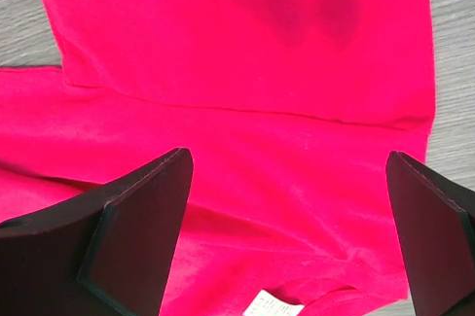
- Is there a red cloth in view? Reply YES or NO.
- YES
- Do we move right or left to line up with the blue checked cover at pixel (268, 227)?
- no blue checked cover visible
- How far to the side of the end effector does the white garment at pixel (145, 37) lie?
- not found
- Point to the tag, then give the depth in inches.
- (274, 308), 10.8 in
